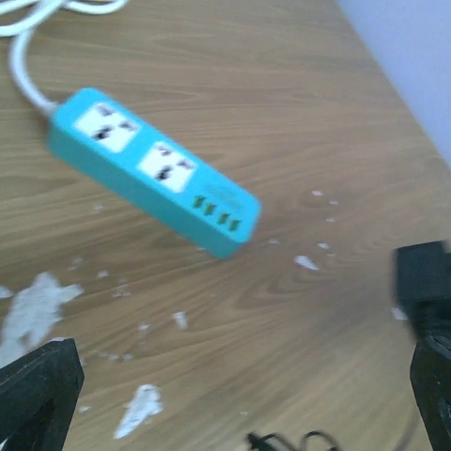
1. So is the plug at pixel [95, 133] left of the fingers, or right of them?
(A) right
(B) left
(B)
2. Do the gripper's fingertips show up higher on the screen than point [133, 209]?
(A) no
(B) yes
(A)
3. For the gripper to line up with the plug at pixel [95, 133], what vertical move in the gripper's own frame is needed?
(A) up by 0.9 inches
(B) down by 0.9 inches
(A)
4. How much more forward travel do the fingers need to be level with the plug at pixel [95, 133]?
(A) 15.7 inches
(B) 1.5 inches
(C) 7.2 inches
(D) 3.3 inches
(C)
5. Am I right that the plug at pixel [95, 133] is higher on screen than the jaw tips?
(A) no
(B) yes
(B)
